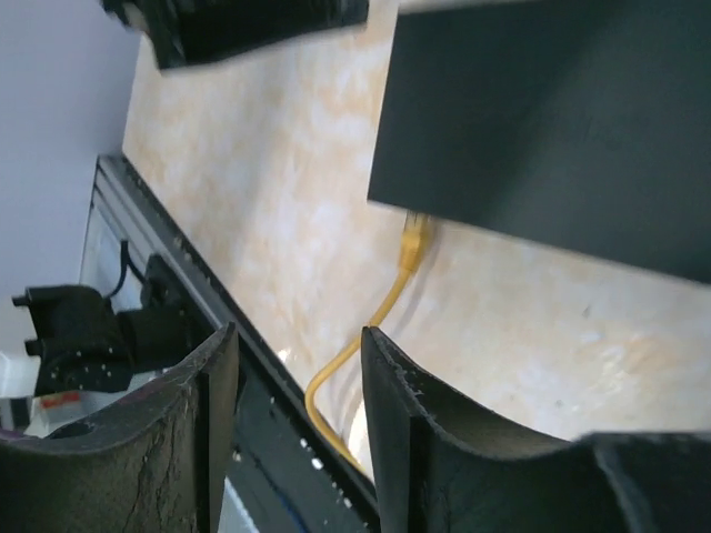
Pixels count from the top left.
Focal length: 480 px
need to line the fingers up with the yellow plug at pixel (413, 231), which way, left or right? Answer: Right
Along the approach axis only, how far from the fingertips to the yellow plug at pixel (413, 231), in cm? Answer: 9.9cm
